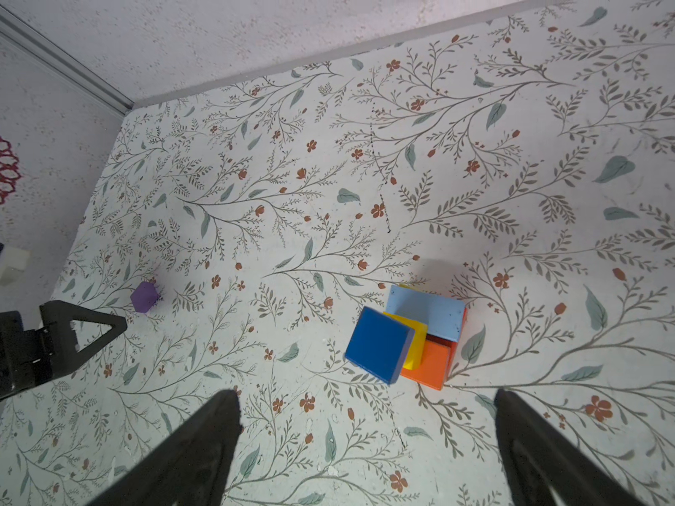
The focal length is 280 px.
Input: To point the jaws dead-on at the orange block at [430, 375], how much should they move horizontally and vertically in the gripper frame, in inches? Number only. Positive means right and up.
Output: (2, -3)
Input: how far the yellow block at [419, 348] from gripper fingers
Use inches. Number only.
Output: 4
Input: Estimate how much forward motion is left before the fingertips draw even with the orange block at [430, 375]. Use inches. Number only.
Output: 3
